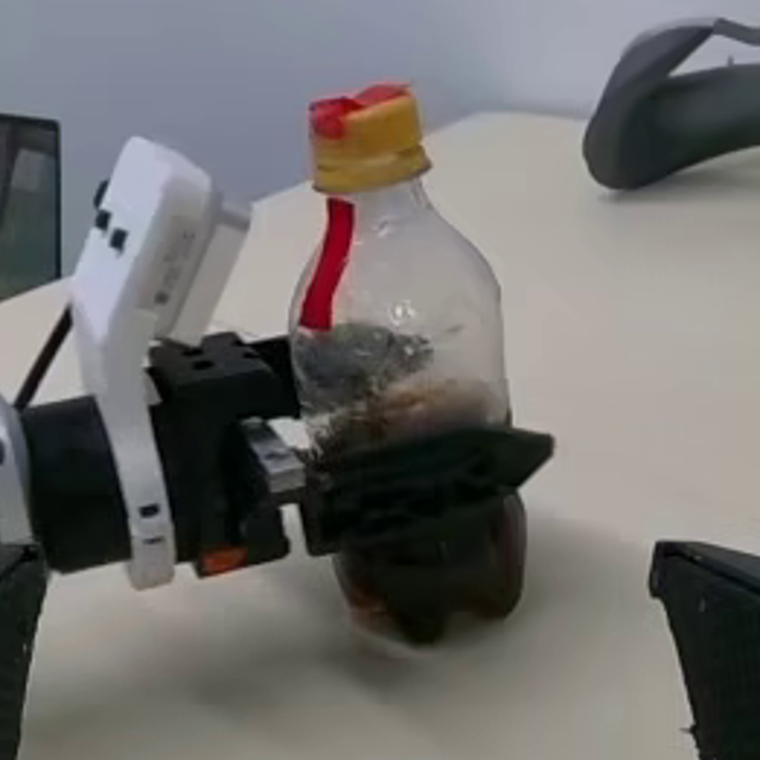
Is the width of the yellow-orange cap at pixel x=368, y=135 above 4 cm? Write 1 for yes and 0 for no. -> 0
Estimate how far from the lens the bottle at pixel x=400, y=342 is. In cm, please. Leave out the unit. -> 30.4
